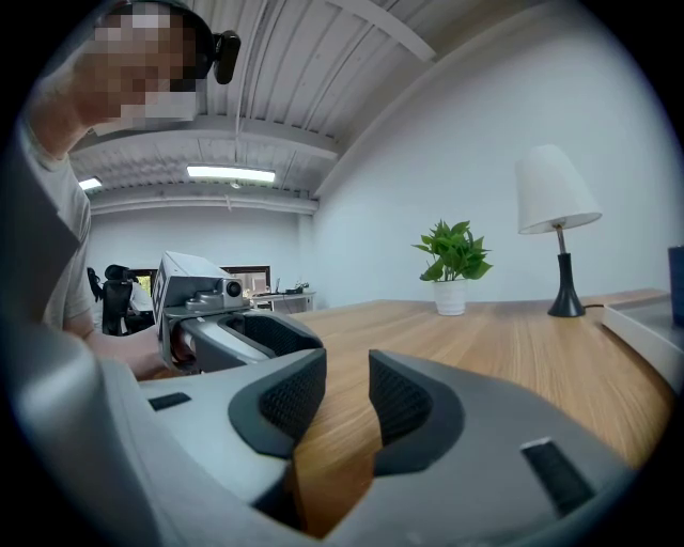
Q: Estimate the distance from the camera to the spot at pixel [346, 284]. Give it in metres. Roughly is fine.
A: 2.1
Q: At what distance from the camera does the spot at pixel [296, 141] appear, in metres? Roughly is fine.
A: 1.7
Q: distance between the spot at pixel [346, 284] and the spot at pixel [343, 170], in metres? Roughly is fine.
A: 1.6
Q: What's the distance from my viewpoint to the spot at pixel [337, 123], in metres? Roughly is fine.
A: 1.7
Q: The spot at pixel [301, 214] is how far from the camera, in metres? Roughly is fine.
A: 3.1
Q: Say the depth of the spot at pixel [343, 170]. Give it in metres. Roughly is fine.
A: 2.1
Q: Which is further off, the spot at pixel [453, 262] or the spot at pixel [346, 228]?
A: spot at pixel [346, 228]
